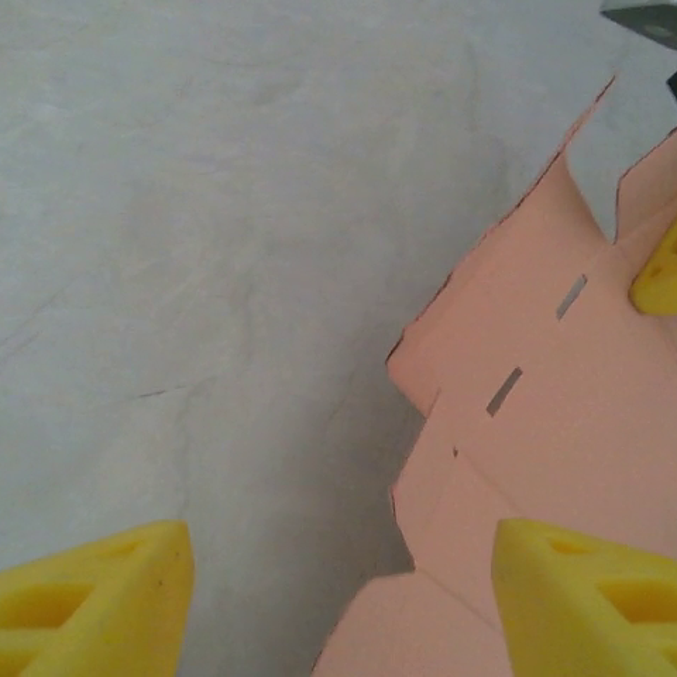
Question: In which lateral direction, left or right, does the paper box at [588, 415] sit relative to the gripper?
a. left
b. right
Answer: b. right

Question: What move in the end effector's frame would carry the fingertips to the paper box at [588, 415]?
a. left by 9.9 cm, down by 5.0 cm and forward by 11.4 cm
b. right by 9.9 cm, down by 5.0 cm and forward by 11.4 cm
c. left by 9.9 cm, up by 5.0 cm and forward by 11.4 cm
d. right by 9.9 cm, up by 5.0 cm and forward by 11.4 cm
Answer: b. right by 9.9 cm, down by 5.0 cm and forward by 11.4 cm

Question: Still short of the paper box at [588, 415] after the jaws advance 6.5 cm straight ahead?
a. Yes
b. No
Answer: a. Yes

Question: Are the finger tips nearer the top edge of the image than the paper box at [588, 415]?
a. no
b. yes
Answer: a. no

